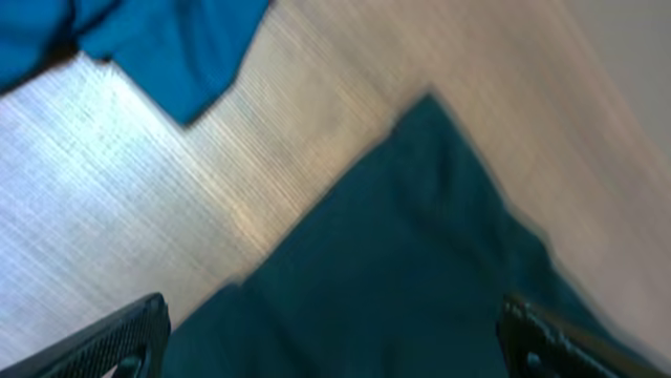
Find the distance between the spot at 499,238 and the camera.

26.5 cm

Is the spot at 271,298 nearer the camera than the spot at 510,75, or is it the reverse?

the spot at 271,298

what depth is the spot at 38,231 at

15.7 cm

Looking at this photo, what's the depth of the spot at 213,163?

19.2 cm

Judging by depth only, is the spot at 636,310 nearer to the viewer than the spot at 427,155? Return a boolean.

false

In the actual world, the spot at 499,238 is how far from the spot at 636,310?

18.3 cm

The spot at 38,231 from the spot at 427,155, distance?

23.0 cm

